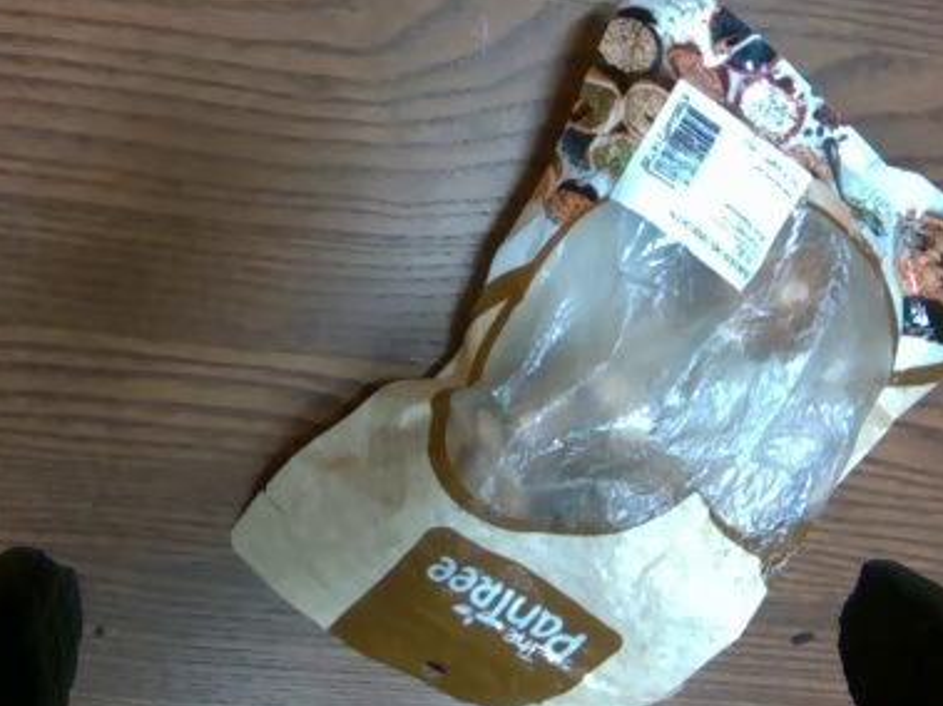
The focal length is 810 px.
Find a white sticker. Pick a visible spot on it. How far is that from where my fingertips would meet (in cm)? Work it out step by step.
Where the fingertips would meet: pixel (446, 596), depth ≈ 9.5 cm
White sticker: pixel (712, 185), depth ≈ 21.6 cm
Forward = object depth - fingertip depth = 21.6 - 9.5 = 12.1 cm
Right of the fingertips ≈ 7.0 cm
Down from the fingertips ≈ -6.7 cm
Total distance = √(forward² + right² + down²) = √(12.1² + 7.0² + (-6.7)²) = 15.5 cm
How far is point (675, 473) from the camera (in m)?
0.222
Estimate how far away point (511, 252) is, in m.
0.238
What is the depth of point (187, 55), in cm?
25.0
